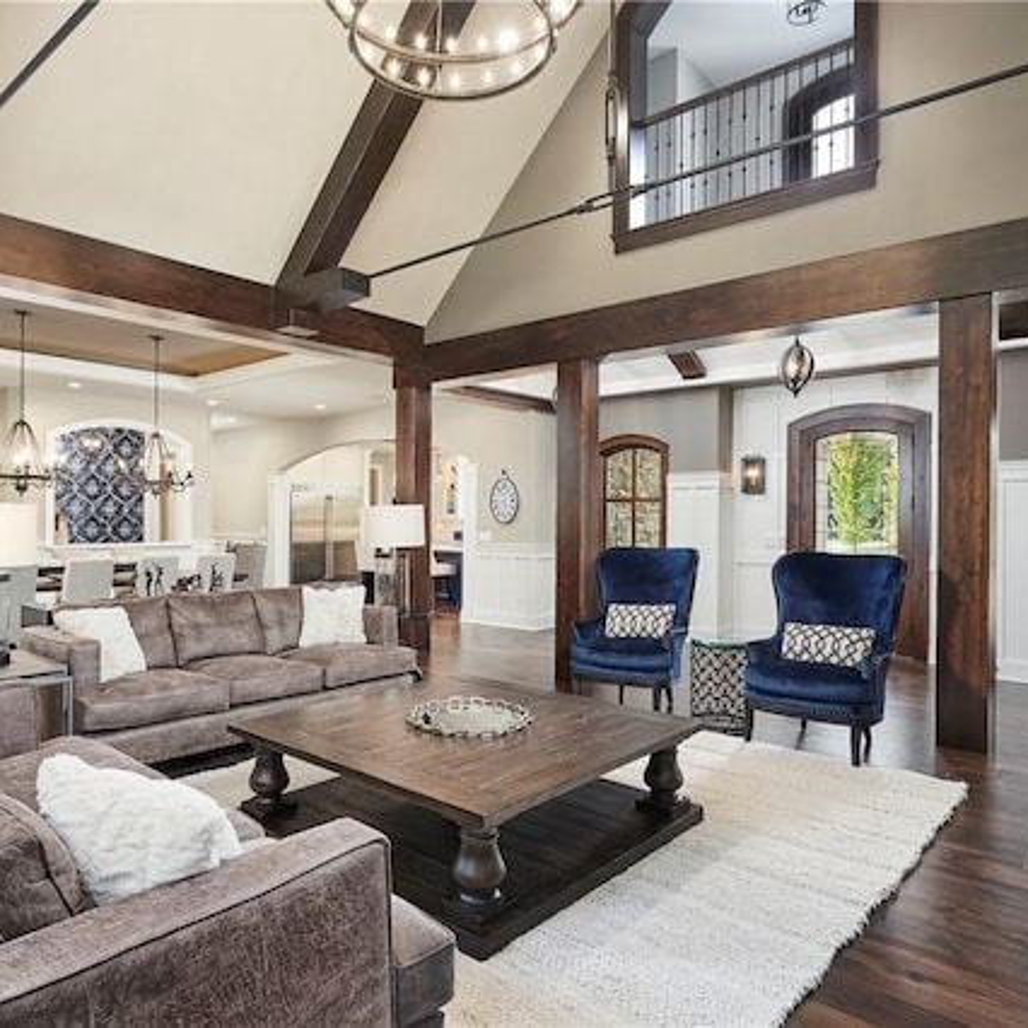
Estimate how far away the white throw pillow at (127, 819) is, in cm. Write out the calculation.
Edges: (49, 826), (236, 826)
Actual size ~ 33.9 cm
Apparent size = 236 - 49 = 187 px
Focal length ~ 800 px
Distance from the camera = focal length * actual size / apparent size = 800 * 33.9 / 187 = 145.0 cm
